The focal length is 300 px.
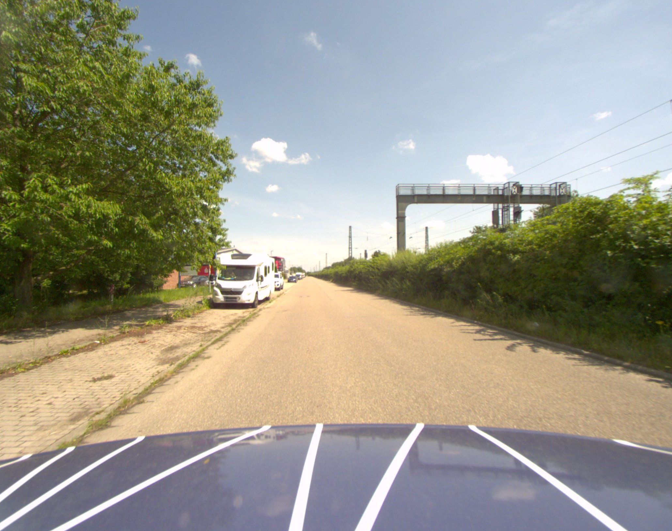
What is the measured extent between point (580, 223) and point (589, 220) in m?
0.16

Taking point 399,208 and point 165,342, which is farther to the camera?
point 399,208

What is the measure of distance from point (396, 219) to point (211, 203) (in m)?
20.9

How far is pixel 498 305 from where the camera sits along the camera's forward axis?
8.30m

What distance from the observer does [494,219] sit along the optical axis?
1163 inches

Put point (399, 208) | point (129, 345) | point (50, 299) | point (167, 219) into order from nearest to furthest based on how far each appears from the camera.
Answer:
point (129, 345) → point (167, 219) → point (50, 299) → point (399, 208)

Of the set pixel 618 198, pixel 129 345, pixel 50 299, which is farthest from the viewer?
pixel 50 299

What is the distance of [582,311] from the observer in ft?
21.3

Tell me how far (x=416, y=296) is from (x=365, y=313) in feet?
13.2

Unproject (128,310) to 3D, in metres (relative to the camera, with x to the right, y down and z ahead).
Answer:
(-8.82, 1.91, 12.04)

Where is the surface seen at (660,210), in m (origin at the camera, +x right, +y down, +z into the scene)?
(6.08, -1.02, 6.00)

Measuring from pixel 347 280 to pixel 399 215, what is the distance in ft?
45.7

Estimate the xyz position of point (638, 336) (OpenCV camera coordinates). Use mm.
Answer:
(5357, 1272, 5561)

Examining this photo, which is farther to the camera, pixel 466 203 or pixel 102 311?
pixel 466 203

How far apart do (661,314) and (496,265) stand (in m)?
4.11

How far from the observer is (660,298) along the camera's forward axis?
5886 millimetres

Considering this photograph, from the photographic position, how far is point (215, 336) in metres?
8.24

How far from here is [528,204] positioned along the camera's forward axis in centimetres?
2892

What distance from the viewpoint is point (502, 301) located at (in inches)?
359

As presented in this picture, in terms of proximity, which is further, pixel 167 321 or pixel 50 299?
pixel 50 299

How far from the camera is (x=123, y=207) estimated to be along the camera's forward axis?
777cm

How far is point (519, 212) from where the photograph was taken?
87.9 feet

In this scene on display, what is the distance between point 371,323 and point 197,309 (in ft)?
24.7
